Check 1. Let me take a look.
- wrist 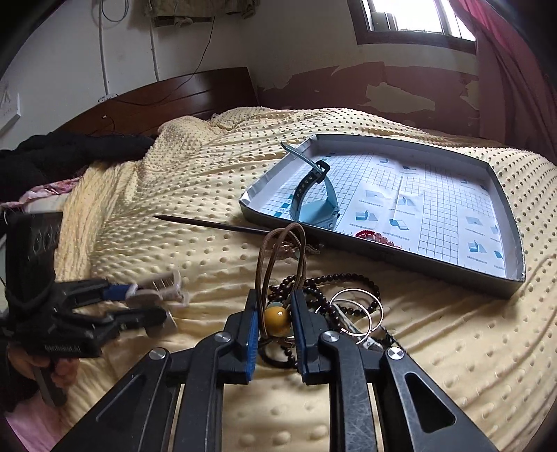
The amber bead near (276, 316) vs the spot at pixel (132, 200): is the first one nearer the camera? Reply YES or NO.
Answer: YES.
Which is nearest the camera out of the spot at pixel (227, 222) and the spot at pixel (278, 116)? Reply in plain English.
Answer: The spot at pixel (227, 222), by the look of it.
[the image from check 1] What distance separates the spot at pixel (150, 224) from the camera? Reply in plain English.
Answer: It's 30.0 cm away.
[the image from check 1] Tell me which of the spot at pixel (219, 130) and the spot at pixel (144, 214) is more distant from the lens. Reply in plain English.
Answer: That's the spot at pixel (219, 130).
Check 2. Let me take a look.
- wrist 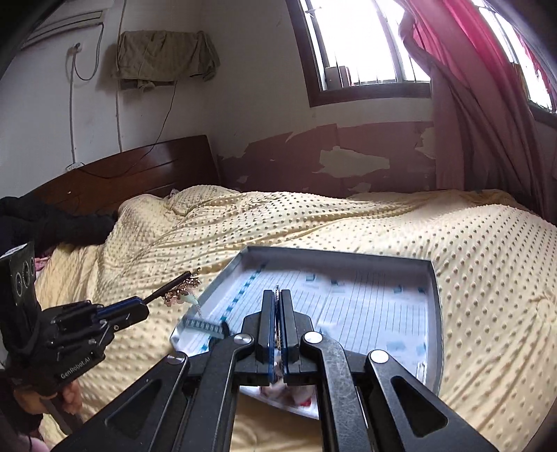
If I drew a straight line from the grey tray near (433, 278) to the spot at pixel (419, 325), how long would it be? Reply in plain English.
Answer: It's about 7.3 cm.
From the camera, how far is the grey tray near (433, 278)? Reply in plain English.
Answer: 24.8 cm or so.
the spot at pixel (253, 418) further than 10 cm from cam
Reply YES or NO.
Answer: YES.
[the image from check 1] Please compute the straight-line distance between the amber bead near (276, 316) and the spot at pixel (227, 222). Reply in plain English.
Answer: Close to 19.1 cm.
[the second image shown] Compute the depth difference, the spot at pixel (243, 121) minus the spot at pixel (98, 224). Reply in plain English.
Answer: 59.5 cm behind.
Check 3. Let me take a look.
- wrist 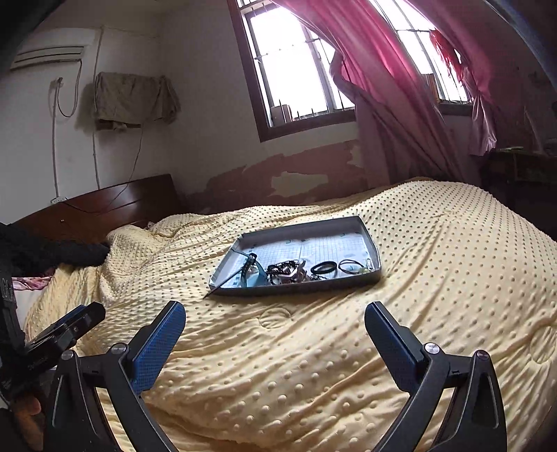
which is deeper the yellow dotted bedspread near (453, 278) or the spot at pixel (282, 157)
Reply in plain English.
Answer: The spot at pixel (282, 157) lies farther out.
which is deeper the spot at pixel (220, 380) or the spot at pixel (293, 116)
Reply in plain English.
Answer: The spot at pixel (293, 116) is the farther one.
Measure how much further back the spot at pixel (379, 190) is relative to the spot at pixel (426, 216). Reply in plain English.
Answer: by 56.6 cm
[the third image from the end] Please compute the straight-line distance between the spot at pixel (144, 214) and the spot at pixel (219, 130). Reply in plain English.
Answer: Close to 59.5 cm.
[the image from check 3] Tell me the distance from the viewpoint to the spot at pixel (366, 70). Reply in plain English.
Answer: Its depth is about 86.7 cm.
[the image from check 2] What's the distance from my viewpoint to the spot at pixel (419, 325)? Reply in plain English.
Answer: Around 22.7 cm.
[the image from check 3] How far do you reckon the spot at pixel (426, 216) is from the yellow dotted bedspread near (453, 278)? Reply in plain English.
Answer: The distance is about 25.6 cm.
